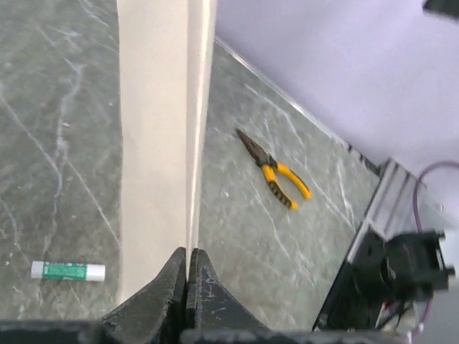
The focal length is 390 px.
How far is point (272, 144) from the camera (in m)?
0.668
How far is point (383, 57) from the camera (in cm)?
64.0
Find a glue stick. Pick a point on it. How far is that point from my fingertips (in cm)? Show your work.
Where the fingertips would meet: pixel (192, 255), depth ≈ 14.9 cm
Glue stick: pixel (44, 270), depth ≈ 43.3 cm
Ahead = object depth - fingertip depth = 43.3 - 14.9 = 28.4 cm
Right of the fingertips ≈ -17.9 cm
Down from the fingertips ≈ 5.1 cm
Distance = √(ahead² + right² + down²) = √(28.4² + (-17.9)² + 5.1²) = 34.0 cm
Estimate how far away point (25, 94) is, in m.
0.535
